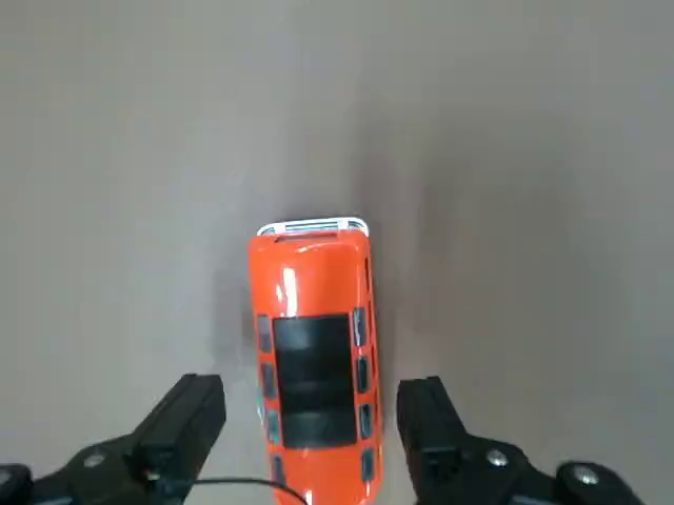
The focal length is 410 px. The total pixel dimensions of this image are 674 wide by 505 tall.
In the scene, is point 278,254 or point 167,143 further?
point 167,143

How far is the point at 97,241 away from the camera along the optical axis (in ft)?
0.641

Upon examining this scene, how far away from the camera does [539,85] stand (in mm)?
189

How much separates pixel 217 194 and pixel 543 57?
0.166 metres

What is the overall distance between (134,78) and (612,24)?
22.3 centimetres

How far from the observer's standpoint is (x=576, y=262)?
0.644 feet

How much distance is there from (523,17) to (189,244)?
0.189m

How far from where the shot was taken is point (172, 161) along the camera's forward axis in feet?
0.630

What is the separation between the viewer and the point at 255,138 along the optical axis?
0.191 metres

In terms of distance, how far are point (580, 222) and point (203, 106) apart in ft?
0.615

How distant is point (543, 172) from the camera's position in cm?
19.2

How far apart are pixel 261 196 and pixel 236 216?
1.5 centimetres

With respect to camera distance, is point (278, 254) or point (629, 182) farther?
point (629, 182)

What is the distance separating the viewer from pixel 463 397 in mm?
203

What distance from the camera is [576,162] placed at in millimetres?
192

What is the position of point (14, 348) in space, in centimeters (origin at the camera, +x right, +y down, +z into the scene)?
(-16.2, 4.6, 20.0)

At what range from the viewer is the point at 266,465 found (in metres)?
0.207

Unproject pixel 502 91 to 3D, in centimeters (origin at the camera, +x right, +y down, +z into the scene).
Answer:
(7.6, -7.8, 18.9)

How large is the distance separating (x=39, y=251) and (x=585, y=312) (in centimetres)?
26.8

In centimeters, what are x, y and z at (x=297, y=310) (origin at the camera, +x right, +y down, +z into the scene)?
(-1.6, 2.0, 15.0)
